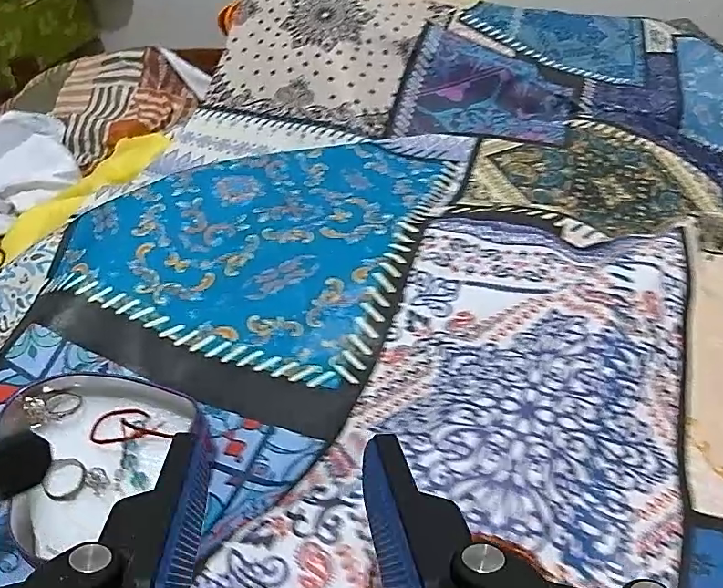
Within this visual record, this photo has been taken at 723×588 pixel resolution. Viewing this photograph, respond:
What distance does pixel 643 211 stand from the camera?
0.411 m

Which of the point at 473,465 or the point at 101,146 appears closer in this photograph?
the point at 473,465

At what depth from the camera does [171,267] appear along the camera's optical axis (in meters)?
0.324

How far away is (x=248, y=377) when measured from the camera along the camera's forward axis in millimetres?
280

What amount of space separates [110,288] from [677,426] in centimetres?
30.7

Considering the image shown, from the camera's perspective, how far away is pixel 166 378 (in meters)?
0.279

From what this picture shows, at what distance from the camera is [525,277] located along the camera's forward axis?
12.15 inches

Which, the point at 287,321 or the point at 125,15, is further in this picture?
the point at 125,15

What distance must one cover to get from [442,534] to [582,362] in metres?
0.160

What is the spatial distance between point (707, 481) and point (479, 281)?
0.546ft

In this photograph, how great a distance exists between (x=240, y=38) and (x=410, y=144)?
0.284 metres

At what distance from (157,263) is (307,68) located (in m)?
0.346

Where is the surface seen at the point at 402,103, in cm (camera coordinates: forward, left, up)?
(58.3, -4.8, 20.4)

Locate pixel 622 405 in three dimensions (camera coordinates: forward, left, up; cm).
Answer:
(21.8, -11.2, -4.5)

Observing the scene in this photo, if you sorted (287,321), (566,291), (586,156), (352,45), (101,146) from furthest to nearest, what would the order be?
(101,146) > (352,45) > (586,156) > (287,321) > (566,291)

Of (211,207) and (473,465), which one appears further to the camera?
(211,207)

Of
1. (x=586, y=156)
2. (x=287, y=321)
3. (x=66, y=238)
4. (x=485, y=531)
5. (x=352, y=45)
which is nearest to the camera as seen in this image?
(x=485, y=531)

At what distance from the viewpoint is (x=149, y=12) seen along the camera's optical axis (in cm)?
150.8

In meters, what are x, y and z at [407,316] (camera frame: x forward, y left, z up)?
(0.305, -0.025, -0.012)

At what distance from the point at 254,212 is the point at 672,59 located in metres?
0.614

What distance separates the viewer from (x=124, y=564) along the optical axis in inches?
2.88

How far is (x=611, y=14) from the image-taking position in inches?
47.59

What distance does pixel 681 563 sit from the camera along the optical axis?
16.5 centimetres
